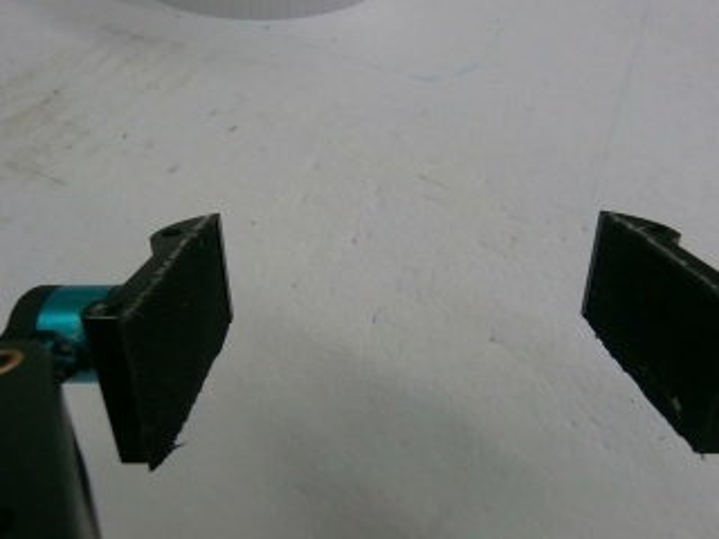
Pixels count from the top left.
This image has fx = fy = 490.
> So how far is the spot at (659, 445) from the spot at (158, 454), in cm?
12.9cm
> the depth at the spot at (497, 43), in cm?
26.1cm
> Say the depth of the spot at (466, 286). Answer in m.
0.164m
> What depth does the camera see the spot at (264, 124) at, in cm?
21.2cm
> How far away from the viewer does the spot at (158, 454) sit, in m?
0.077m
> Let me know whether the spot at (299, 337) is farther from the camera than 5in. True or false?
true
